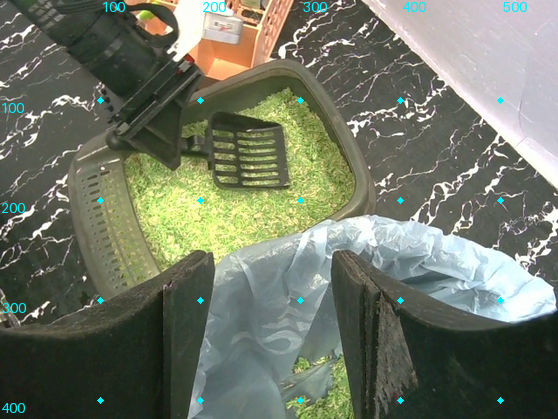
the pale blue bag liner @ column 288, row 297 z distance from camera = 21.5 cm
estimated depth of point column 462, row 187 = 49.5 cm
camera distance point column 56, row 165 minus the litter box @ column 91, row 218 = 9.7 cm
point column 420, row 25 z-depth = 53.4 cm
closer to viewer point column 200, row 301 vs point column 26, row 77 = point column 200, row 301
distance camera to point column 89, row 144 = 41.8 cm
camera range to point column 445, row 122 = 52.2 cm
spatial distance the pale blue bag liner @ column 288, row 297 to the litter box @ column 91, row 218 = 29.9 cm
